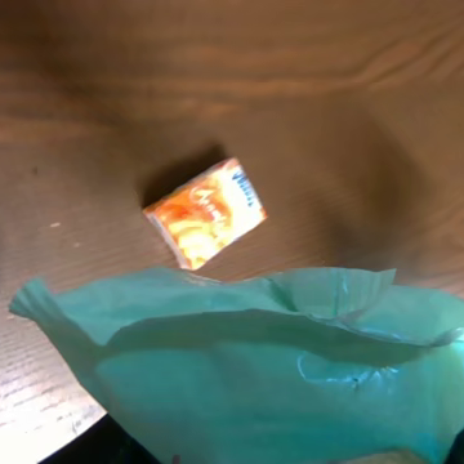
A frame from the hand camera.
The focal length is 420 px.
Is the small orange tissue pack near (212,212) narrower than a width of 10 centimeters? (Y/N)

Y

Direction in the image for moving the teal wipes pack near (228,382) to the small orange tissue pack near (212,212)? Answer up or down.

up

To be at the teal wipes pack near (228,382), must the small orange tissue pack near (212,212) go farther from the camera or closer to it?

closer

